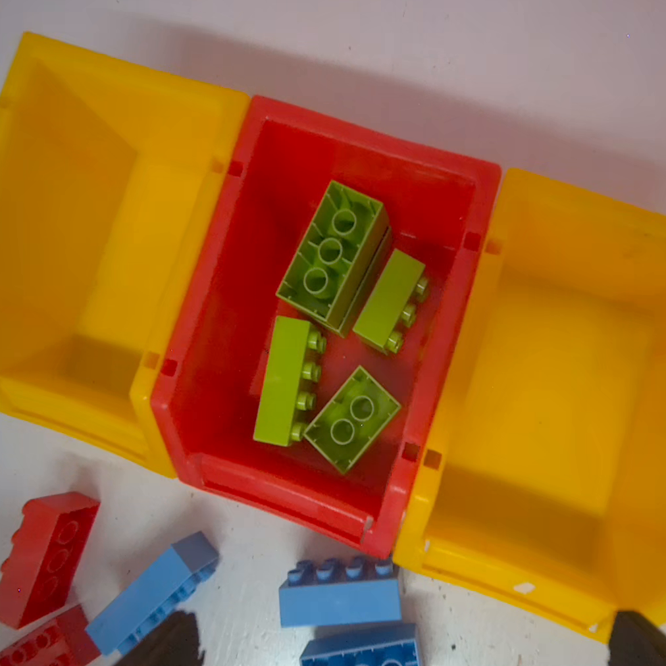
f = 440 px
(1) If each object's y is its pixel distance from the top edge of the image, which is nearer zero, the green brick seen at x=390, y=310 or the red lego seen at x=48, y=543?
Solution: the green brick
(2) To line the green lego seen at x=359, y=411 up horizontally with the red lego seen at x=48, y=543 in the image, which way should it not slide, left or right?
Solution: right
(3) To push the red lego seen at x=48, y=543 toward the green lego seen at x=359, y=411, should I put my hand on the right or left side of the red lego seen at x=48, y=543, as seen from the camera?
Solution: left
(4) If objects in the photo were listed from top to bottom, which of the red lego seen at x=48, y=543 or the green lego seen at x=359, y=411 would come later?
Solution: the red lego
